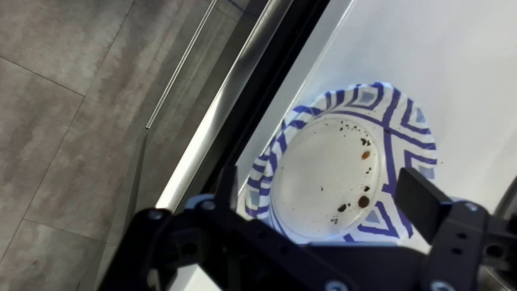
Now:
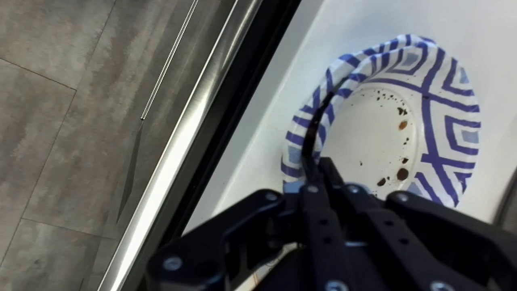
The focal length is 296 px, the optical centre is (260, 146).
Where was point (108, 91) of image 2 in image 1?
[115, 99]
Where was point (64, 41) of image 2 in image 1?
[75, 49]
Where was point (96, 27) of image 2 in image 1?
[108, 37]
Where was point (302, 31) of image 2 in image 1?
[304, 72]
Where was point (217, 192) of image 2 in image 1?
hidden
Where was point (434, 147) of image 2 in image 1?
moved
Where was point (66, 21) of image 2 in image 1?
[79, 30]
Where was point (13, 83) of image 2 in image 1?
[24, 88]
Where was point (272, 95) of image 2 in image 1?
[274, 128]
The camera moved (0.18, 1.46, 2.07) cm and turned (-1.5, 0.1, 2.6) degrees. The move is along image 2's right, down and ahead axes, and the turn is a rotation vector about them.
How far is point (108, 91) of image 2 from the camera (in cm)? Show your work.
In image 1: (115, 99)
Lens distortion: small
With the camera's turn undone = (115, 99) rotated by (1.5, -0.1, -2.6) degrees = (112, 98)
Parallax in y = 98 − 91 = 7 px, too small to triangulate
Depth ≈ 92.9 cm
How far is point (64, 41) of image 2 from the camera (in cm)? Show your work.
In image 1: (75, 49)
Lens distortion: small
With the camera's turn undone = (75, 49) rotated by (1.5, -0.1, -2.6) degrees = (68, 49)
Parallax in y = 49 − 41 = 8 px, too small to triangulate
Depth ≈ 85.2 cm
